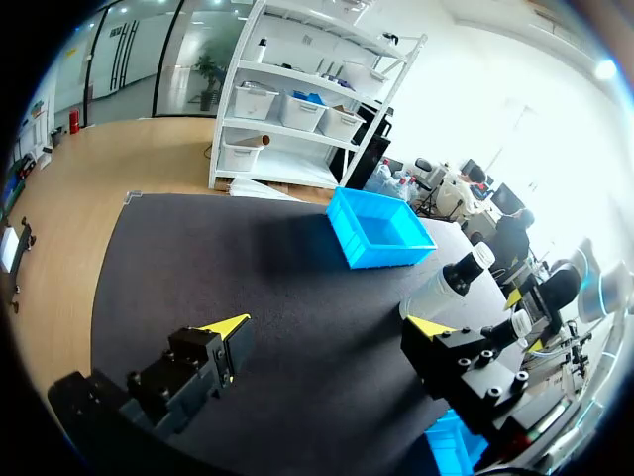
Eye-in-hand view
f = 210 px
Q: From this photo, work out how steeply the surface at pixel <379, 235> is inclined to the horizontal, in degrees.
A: 0°.
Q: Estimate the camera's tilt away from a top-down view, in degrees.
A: 48°.
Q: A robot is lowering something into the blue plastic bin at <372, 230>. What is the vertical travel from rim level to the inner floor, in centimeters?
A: 7 cm.
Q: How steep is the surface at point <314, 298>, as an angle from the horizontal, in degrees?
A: 0°.
